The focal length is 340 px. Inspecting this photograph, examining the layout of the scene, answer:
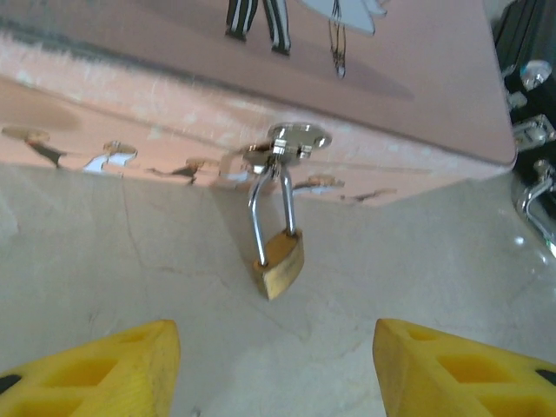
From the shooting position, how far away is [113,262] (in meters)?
0.144

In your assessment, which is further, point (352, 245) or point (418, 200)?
point (418, 200)

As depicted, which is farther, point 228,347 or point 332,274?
point 332,274

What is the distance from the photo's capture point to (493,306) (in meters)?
0.271

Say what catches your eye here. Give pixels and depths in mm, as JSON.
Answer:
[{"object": "padlock", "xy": [280, 261], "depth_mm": 155}, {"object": "silver clasp", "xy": [295, 140], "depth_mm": 114}]

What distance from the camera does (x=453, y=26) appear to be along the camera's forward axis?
0.160 meters

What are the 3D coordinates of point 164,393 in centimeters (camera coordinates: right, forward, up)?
(-2.7, 8.3, -4.5)

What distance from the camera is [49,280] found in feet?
0.433

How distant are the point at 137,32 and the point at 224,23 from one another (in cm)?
2.5

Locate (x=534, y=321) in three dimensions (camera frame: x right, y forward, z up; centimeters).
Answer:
(22.9, 29.6, -9.8)

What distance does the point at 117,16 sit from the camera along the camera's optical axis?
0.079 meters

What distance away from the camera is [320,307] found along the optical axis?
0.624 ft

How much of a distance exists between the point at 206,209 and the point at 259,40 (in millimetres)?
91

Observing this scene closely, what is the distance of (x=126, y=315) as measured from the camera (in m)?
0.142

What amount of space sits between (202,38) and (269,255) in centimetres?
9.7

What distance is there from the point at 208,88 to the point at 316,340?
0.146 metres

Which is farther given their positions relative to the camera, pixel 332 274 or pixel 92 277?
pixel 332 274

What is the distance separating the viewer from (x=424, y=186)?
7.02 inches
